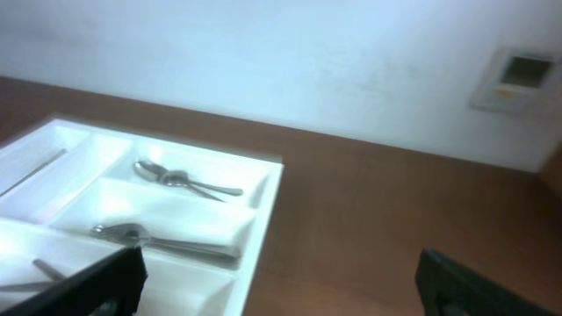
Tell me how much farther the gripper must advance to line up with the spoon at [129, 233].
About 8.9 in

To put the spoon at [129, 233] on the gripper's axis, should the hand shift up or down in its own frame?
Down

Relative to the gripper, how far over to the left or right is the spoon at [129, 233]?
7.8 in to the left

